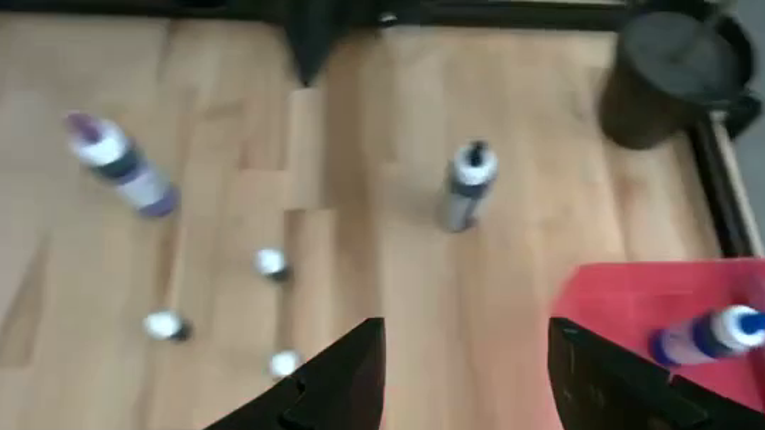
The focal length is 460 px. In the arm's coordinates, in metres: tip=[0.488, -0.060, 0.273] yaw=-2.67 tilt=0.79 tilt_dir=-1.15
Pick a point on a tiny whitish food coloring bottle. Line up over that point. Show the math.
Tiny whitish food coloring bottle: pixel (102, 148)
Where the gripper would land: (424, 426)
Error right in the image ≈ -0.229 m
Error up in the image ≈ 0.168 m
Image right, in the arm's axes = (cos(yaw), sin(yaw)) = (cos(-2.67), sin(-2.67)) = (-0.891, -0.454)
Image up, in the arm's axes = (-sin(yaw), cos(yaw)) = (0.454, -0.891)
Move = error right · image right + error up · image up = -0.229 · (-0.891, -0.454) + 0.168 · (0.454, -0.891) = (0.280, -0.046) m
New position = tip + move = (0.488, -0.060) + (0.280, -0.046) = (0.768, -0.106) m
Length of the move = √(0.280² + (-0.046)²) = 0.284 m
Lined up to begin with (within 0.02 m)? 0.284 ≥ 0.02, so no
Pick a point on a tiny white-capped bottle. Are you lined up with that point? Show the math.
Tiny white-capped bottle: pixel (730, 331)
Where the gripper would land: (424, 426)
Error right in the image ≈ 0.199 m
Error up in the image ≈ 0.054 m
Image right, in the arm's axes = (cos(yaw), sin(yaw)) = (cos(-2.67), sin(-2.67)) = (-0.891, -0.454)
Image up, in the arm's axes = (-sin(yaw), cos(yaw)) = (0.454, -0.891)
Move = error right · image right + error up · image up = 0.199 · (-0.891, -0.454) + 0.054 · (0.454, -0.891) = (-0.153, -0.138) m
New position = tip + move = (0.488, -0.060) + (-0.153, -0.138) = (0.335, -0.198) m
Length of the move = √((-0.153)² + (-0.138)²) = 0.206 m
Lined up (within 0.02 m)? 0.206 ≥ 0.02, so no
